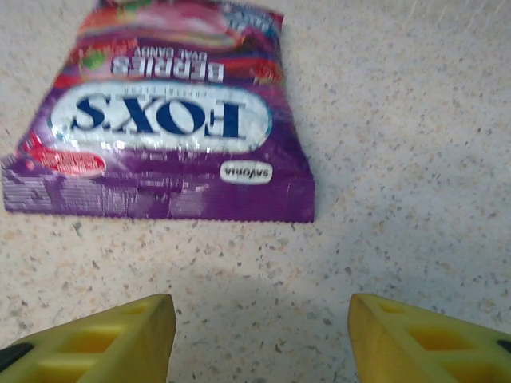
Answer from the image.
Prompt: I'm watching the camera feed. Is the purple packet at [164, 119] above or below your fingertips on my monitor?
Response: Above.

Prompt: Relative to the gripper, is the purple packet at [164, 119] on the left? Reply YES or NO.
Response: YES.

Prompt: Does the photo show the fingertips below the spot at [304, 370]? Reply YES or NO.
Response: NO.

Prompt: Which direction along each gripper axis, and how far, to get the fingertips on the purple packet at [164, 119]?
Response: Left by 4.3 cm, then up by 4.1 cm, then forward by 7.1 cm.

